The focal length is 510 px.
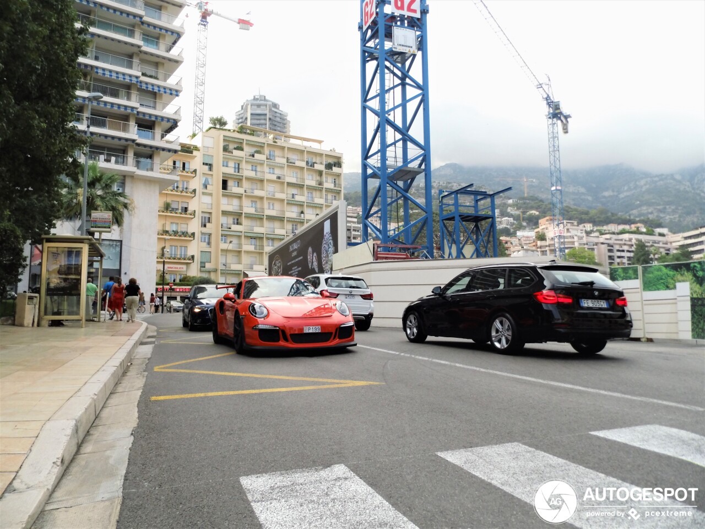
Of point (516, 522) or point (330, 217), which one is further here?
point (330, 217)

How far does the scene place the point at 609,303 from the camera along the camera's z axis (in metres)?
7.85

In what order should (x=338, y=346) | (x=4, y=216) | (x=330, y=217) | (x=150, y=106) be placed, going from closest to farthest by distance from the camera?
(x=338, y=346) < (x=4, y=216) < (x=330, y=217) < (x=150, y=106)

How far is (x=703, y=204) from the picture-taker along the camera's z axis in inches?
2090

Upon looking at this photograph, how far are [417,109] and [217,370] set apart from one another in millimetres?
32335

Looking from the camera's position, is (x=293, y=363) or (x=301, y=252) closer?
(x=293, y=363)

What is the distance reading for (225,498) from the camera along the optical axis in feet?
8.73

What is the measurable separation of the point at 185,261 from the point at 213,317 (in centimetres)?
6541

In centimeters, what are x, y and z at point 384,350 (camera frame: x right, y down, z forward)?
(59, 156, 923)

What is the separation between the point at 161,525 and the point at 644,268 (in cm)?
1246

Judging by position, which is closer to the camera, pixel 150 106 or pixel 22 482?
pixel 22 482

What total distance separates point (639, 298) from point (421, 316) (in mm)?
5642

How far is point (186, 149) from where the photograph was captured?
77.8 m

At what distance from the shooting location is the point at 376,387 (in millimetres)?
5586

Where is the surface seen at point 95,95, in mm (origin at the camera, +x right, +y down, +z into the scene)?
(-12619, -8291, 24953)

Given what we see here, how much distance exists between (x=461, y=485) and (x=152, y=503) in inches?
64.9

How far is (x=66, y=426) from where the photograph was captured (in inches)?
147

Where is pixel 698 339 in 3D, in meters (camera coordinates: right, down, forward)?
(7.57, 1.63, 11.12)

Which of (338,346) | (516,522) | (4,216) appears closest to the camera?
(516,522)

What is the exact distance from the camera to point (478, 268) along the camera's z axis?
9.30 m

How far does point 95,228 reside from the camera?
914 inches

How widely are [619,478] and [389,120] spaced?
3356 cm

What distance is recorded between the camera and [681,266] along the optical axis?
11.3 m
